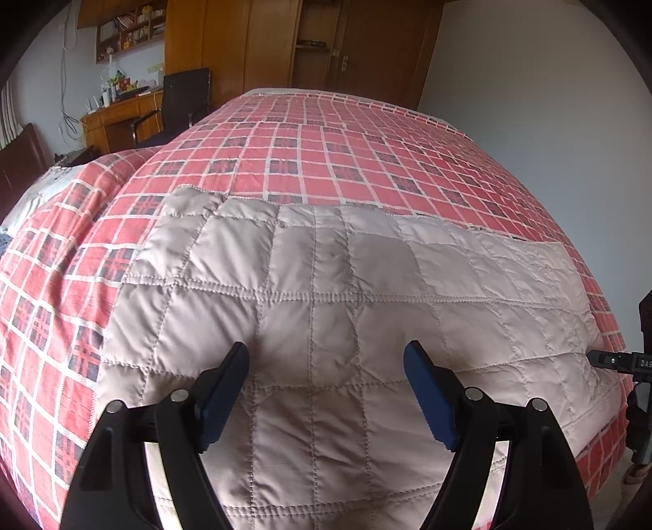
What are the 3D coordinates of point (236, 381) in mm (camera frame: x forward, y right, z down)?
(90, -36, 43)

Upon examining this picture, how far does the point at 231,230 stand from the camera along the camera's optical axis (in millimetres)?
163

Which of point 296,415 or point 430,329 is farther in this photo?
point 430,329

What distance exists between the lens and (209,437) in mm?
60

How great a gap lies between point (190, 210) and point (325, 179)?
214 millimetres

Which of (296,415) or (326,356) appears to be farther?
(326,356)

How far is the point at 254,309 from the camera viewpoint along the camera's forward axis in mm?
131

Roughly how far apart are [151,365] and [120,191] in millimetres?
362

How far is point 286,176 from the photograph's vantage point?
1.071ft

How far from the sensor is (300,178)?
1.072 ft

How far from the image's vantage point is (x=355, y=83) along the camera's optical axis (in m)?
2.129

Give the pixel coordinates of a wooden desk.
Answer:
(118, 118)

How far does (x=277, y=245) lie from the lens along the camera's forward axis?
0.166m

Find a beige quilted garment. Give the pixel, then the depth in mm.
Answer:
(326, 294), 147 mm

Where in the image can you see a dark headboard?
(20, 162)

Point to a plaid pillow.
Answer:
(102,183)

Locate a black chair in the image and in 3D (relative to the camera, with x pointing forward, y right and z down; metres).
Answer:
[183, 102], at (1.449, -1.183, -1.441)

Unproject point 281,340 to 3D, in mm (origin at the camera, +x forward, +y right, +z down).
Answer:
(124, -23, 33)

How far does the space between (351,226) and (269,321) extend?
108 millimetres

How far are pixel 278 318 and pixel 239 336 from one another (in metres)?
0.023

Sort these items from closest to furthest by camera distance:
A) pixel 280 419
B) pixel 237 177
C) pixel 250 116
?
pixel 280 419
pixel 237 177
pixel 250 116

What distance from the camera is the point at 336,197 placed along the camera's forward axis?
307mm
